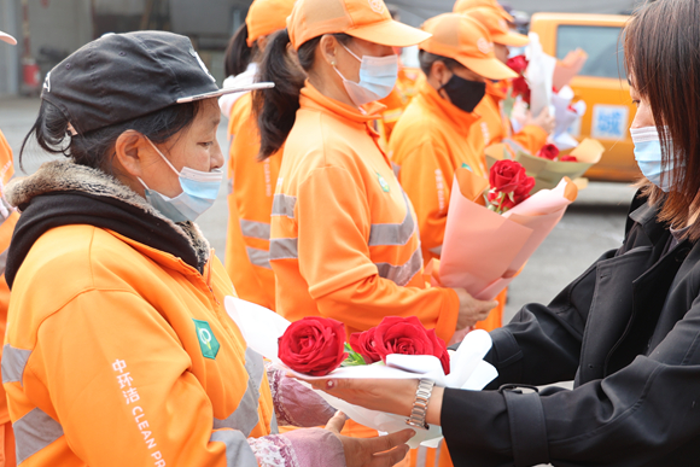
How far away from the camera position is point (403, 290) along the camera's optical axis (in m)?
2.65

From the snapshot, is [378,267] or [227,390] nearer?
[227,390]

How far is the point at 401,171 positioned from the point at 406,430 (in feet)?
6.45

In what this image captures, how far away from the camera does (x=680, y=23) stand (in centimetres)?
151

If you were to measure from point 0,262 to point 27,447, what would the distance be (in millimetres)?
1669

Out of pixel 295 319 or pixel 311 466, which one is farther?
pixel 295 319

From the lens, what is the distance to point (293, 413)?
6.96ft

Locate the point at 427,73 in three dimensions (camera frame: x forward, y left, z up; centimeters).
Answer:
(398, -40, 82)

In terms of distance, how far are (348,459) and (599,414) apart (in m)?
0.57

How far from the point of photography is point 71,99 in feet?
5.32

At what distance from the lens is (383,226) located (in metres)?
2.67

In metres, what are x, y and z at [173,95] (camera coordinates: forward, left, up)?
(1.64, 0.37, 0.29)

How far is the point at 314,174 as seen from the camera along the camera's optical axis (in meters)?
2.53

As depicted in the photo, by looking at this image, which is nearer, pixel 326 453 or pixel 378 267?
pixel 326 453

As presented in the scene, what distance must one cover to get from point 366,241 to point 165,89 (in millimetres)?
1105

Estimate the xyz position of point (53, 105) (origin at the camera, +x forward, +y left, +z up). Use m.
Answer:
(1.65, 0.61, 0.26)

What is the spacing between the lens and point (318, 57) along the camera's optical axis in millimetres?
2865

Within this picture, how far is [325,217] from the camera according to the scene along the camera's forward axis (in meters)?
2.49

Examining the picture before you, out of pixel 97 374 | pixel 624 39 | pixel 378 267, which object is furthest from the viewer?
pixel 378 267

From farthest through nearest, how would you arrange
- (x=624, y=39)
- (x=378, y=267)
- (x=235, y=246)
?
(x=235, y=246), (x=378, y=267), (x=624, y=39)

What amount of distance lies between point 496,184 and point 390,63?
0.60m

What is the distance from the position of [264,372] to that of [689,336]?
95 cm

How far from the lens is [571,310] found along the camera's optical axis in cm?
212
